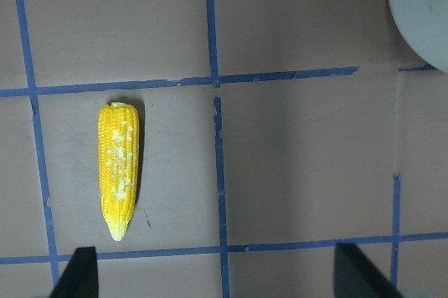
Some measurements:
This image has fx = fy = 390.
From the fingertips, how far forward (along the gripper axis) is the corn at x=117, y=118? 31.2 centimetres along the approach axis.
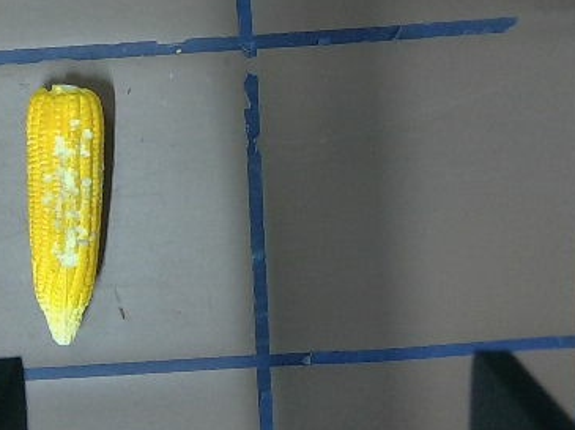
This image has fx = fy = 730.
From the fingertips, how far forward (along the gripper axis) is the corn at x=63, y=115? 31.1 centimetres along the approach axis.
